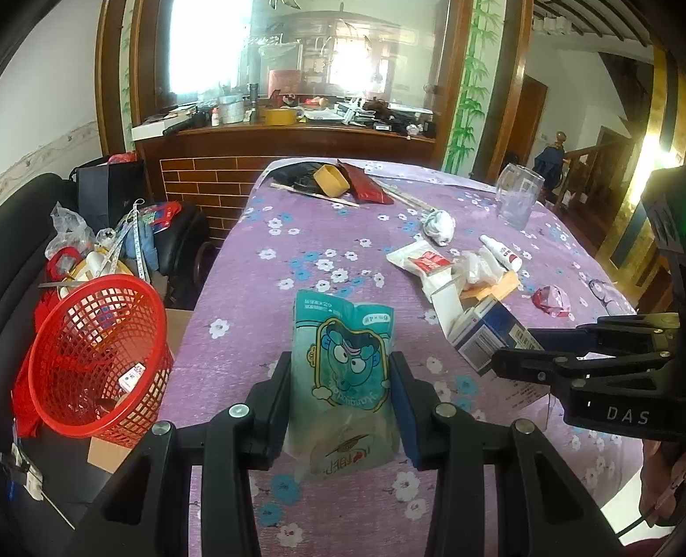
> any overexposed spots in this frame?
Yes, the bright window area at the top left is blown out to white.
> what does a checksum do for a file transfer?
It lets you check that the received file matches the original and wasn't corrupted on the way.
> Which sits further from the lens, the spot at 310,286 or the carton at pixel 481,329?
The spot at 310,286.
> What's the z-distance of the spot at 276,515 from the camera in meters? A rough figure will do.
Around 0.14 m.
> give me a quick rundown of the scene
Indoor room with a table under a purple floral cloth, cluttered with packets, a box, a clear pitcher and other odds and ends. Black gripper jaws come in from the bottom and the right, and a red plastic basket sits on the left by a dark seat. Behind the table there's a wood-framed glass panel with a cluttered ledge.
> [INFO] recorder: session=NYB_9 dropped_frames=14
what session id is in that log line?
NYB_9
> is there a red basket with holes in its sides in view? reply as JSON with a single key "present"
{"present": true}
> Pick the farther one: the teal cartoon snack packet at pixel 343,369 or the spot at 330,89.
The spot at 330,89.
